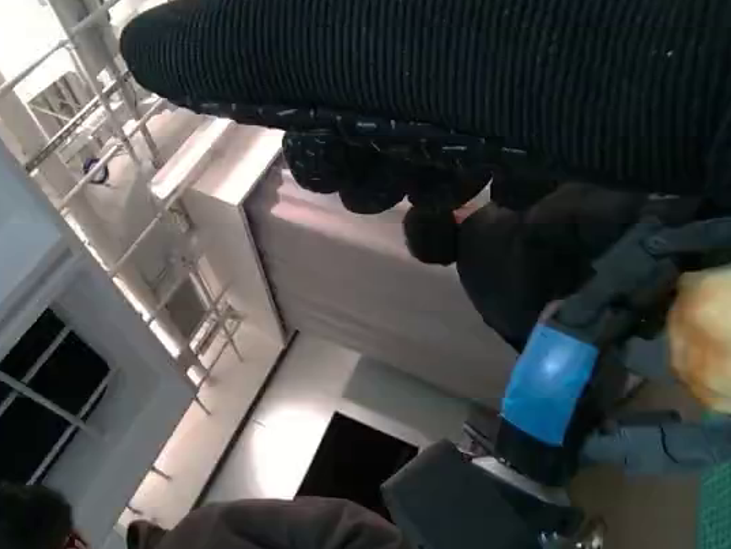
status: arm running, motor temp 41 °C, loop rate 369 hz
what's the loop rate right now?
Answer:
the loop rate is 369 hz.
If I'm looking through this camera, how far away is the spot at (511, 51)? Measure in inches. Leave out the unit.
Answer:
3.7
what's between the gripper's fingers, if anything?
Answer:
a golden-brown, bread-like thing
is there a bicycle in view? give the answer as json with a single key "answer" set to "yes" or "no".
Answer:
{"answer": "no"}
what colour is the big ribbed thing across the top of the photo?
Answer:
it's black.
